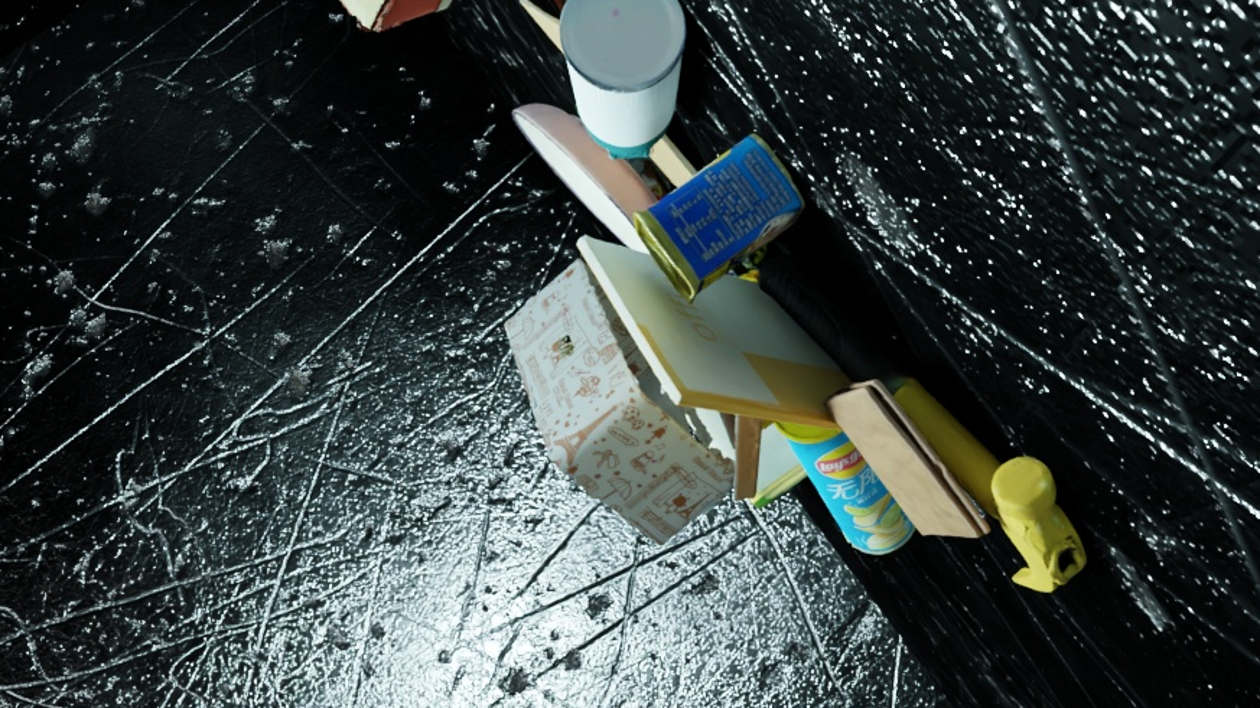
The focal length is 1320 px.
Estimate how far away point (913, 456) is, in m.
0.735
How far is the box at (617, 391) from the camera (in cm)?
93.9
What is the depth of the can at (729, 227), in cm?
77.1
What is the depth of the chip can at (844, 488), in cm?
107.5
